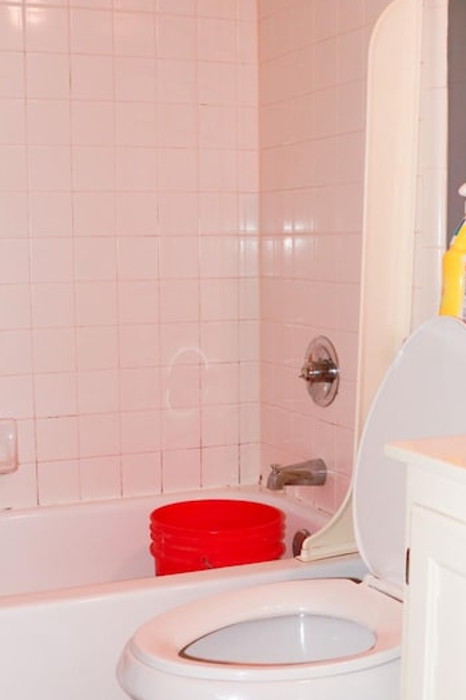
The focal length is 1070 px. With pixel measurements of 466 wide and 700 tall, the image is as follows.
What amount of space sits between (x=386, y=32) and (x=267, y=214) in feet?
2.65

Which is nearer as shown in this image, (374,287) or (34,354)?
(374,287)

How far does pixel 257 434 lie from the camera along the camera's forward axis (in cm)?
294

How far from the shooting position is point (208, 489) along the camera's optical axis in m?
2.88

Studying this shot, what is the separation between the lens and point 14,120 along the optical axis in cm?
262

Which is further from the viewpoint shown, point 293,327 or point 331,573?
point 293,327

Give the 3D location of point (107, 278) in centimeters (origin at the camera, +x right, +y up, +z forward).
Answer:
(-32, 18, 274)

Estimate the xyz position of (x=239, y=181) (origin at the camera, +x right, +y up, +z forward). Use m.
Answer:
(0.02, 0.44, 2.86)

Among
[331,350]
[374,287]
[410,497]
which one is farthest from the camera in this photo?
[331,350]

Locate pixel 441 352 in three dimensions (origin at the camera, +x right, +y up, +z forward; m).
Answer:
(0.33, 0.00, 1.71)

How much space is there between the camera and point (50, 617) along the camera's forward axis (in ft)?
6.59

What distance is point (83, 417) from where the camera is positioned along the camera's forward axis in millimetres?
2739

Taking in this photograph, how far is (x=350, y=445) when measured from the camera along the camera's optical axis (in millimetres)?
2433

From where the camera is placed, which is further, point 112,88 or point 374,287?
point 112,88

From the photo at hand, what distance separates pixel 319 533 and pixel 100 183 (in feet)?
3.54

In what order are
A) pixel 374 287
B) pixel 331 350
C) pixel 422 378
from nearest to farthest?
pixel 422 378
pixel 374 287
pixel 331 350

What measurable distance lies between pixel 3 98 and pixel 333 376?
1037mm

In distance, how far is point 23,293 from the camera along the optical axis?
266cm

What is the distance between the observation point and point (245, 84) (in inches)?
112

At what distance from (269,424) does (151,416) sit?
0.32 metres

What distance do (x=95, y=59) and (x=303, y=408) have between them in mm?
1004

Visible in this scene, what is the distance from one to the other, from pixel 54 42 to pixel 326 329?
38.0 inches

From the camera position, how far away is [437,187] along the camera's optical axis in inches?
82.6
